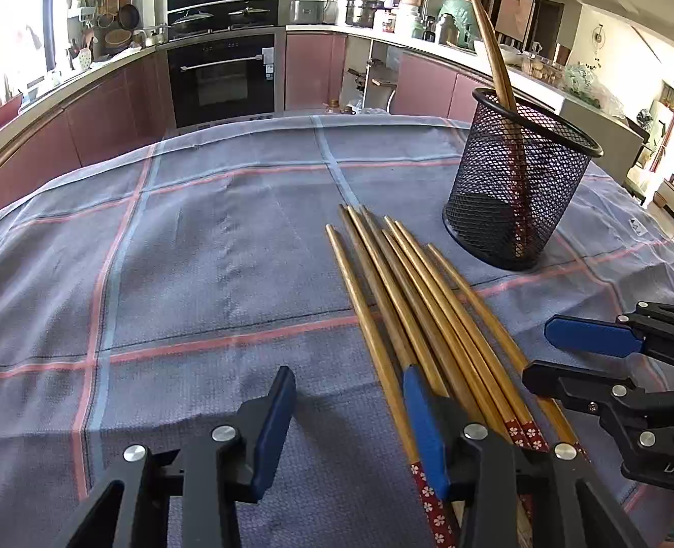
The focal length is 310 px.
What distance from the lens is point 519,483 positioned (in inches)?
2.20

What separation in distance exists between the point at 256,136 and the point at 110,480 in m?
0.286

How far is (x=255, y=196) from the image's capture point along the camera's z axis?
212 millimetres

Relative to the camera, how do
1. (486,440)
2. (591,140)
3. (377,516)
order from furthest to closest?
(591,140) > (377,516) > (486,440)

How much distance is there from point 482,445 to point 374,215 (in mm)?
166

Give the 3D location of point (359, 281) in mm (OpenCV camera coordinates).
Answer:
(12, 4, 166)

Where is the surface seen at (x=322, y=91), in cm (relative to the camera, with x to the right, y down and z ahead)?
(-12.2, -137.2, 206.5)

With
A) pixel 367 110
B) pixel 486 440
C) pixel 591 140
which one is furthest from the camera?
pixel 367 110

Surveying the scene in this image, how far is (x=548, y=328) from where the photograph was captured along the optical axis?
0.470 ft

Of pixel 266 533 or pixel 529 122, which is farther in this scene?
pixel 529 122

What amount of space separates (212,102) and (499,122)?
2.306 m

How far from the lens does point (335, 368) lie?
131 millimetres

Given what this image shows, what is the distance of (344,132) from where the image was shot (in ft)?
0.952

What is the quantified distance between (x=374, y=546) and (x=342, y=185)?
0.735 ft

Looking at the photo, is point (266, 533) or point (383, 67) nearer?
point (266, 533)

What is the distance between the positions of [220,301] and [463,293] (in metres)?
0.130

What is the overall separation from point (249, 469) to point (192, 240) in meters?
0.150

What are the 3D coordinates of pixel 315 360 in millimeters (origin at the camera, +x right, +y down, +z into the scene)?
(-10, 38, 133)

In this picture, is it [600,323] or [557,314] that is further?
[557,314]

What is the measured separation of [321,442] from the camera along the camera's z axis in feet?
0.355

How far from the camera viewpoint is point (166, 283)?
155mm

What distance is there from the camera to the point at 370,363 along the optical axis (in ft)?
0.439

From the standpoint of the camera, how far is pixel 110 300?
143 millimetres
